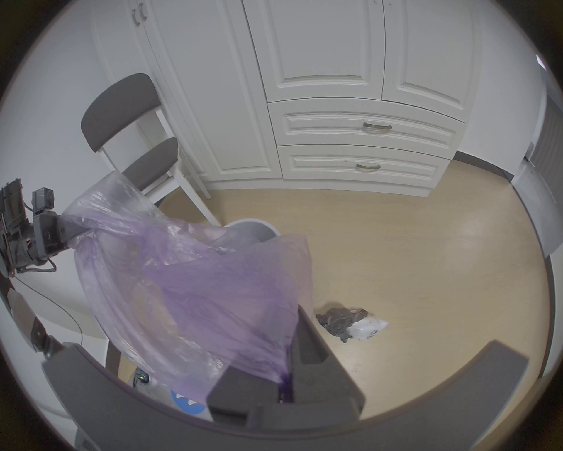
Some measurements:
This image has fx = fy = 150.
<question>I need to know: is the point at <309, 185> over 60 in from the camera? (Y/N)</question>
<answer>N</answer>
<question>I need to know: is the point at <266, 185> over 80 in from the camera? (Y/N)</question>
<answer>N</answer>
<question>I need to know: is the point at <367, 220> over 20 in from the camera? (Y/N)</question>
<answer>Y</answer>
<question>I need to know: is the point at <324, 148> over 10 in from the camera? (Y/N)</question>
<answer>Y</answer>
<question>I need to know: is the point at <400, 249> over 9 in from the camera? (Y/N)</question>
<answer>Y</answer>
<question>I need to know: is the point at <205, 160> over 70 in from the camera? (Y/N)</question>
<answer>N</answer>
